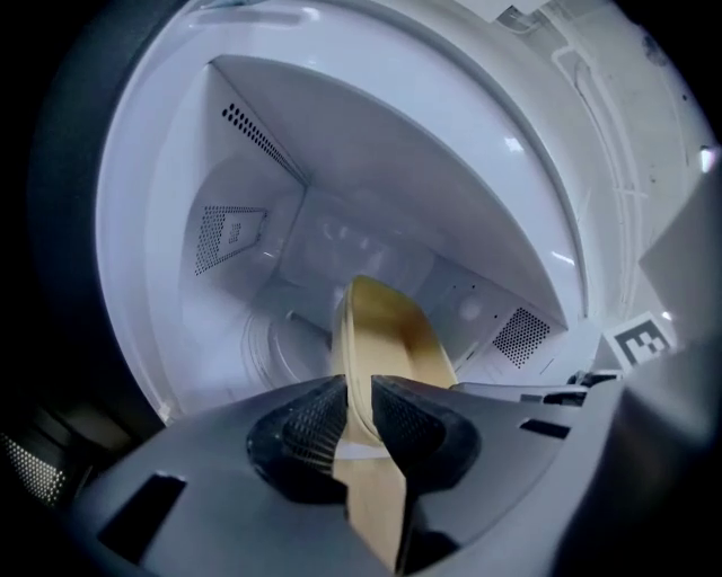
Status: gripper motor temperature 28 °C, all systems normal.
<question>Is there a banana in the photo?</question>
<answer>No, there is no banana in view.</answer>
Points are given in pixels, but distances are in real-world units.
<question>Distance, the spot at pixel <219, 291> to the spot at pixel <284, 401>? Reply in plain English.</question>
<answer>14.3 cm</answer>
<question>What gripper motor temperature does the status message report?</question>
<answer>28 °C</answer>
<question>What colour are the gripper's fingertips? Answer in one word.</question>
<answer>Black</answer>
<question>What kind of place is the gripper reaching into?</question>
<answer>It is reaching into a white microwave-like compartment with perforated vents in its walls.</answer>
